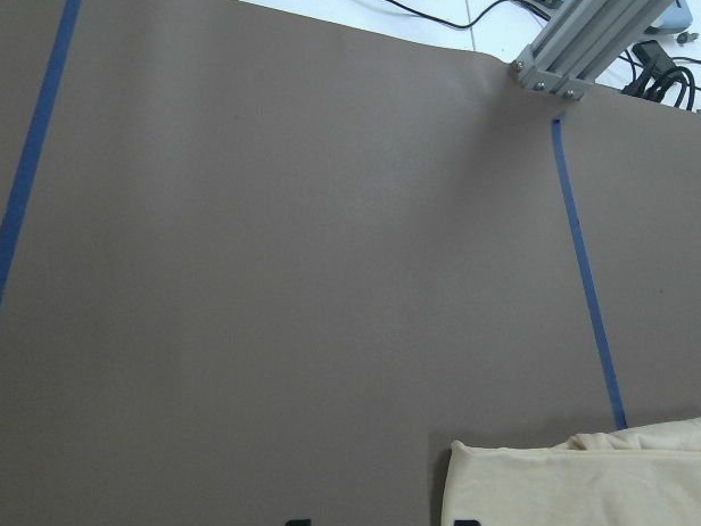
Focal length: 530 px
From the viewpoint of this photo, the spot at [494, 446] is 33 cm away.
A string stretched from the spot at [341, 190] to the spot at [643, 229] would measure 27 cm.
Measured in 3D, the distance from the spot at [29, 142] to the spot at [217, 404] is 20 cm.
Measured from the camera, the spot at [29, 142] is 32 cm away.
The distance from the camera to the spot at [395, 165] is 40 cm.
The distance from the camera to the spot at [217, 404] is 29 cm.
